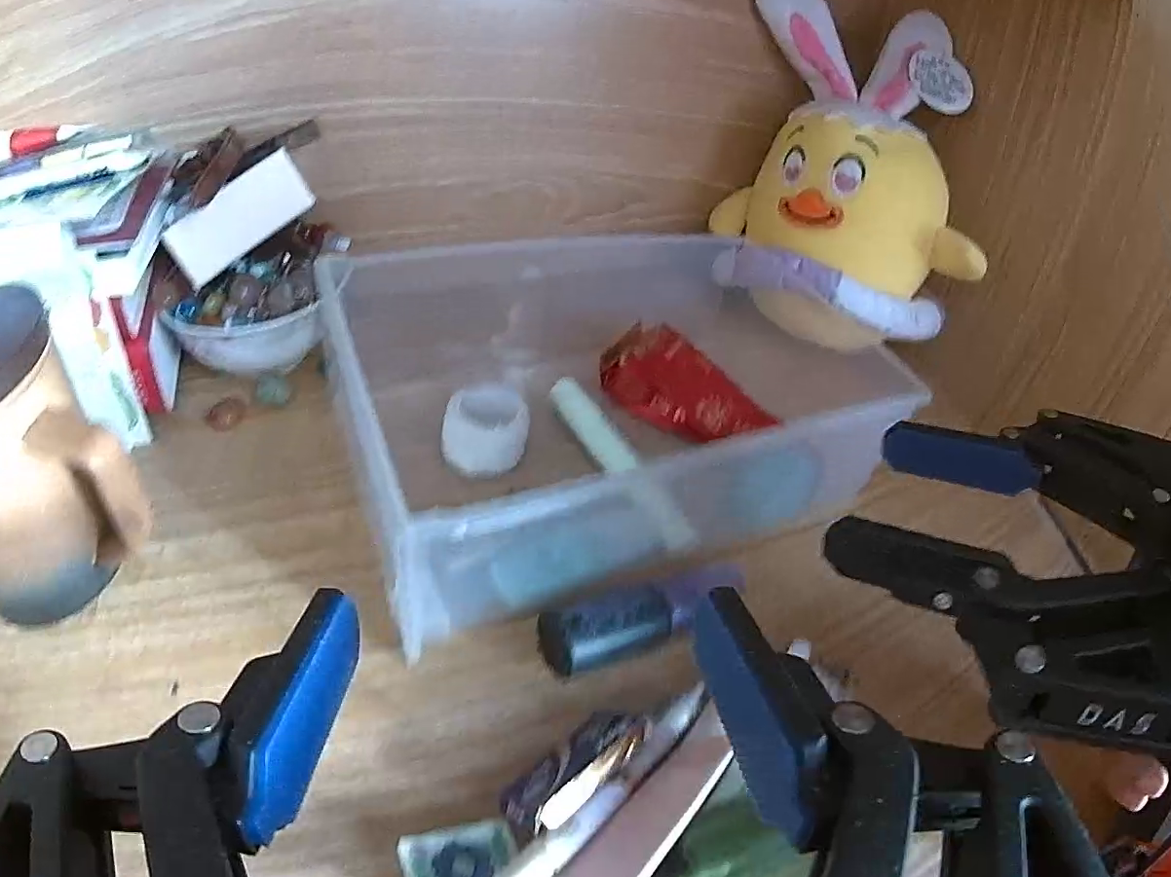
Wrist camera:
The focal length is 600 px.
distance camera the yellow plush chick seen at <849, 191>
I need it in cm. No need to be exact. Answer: Close to 31 cm.
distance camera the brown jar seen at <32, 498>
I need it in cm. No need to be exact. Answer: Close to 15 cm.
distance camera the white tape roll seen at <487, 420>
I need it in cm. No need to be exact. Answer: Close to 27 cm.
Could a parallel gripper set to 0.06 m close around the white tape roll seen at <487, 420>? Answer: Yep
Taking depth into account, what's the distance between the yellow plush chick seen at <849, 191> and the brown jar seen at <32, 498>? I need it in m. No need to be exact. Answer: They're about 0.44 m apart.
